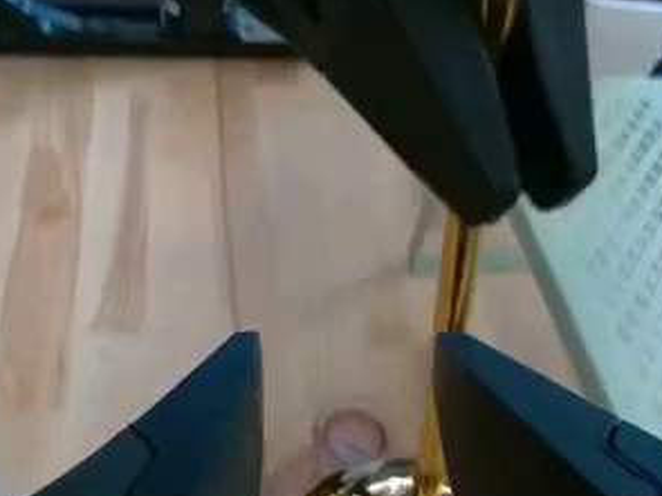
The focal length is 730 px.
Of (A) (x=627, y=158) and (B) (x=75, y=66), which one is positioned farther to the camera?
(B) (x=75, y=66)

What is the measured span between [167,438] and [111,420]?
354 millimetres

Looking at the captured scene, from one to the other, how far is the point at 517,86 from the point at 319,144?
486 millimetres

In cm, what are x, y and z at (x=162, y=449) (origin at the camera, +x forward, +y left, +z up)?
(6.8, 1.6, -1.9)

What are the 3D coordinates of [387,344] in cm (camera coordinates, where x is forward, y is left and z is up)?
(46.0, -3.4, -6.0)

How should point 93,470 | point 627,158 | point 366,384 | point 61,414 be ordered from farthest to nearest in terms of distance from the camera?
point 366,384, point 61,414, point 627,158, point 93,470

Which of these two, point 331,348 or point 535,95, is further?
point 331,348

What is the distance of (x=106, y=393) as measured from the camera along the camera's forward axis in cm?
41.1

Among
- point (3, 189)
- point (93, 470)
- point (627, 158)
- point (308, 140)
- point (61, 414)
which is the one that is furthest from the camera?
point (308, 140)

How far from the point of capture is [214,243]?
1.627 feet

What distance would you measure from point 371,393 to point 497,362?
1.145ft

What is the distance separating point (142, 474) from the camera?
64 mm

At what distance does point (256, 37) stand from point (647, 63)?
1.025 feet

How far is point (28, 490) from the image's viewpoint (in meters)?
0.368

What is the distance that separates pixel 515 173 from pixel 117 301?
394mm

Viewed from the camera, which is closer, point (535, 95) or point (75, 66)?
point (535, 95)

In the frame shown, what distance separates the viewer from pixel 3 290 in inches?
17.60

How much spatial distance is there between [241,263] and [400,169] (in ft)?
0.519

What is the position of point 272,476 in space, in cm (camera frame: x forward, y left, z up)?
(39.3, 3.2, -12.4)

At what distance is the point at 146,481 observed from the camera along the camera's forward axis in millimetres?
62

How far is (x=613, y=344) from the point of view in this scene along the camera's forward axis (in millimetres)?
292

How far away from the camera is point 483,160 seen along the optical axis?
0.094m

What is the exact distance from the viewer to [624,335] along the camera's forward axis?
0.296 m
